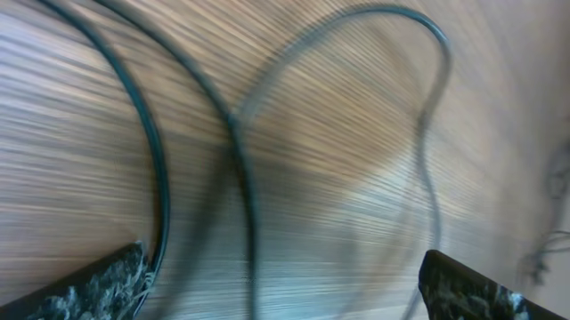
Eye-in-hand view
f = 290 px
Depth comparison between the spot at <549, 114> and the spot at <387, 133>: which is farther? Answer: The spot at <549, 114>
distance camera the spot at <411, 221> Answer: About 21.4 cm
When you look at this photo, can you tell me which of the two, the spot at <430, 43> or the spot at <334, 167>, is positioned farther away from the camera that took it? Answer: The spot at <430, 43>
What's the z-distance of the spot at <17, 259> from the camera? Answer: About 7.9 cm
Depth reading at the spot at <442, 302>? Answer: About 8.4 cm
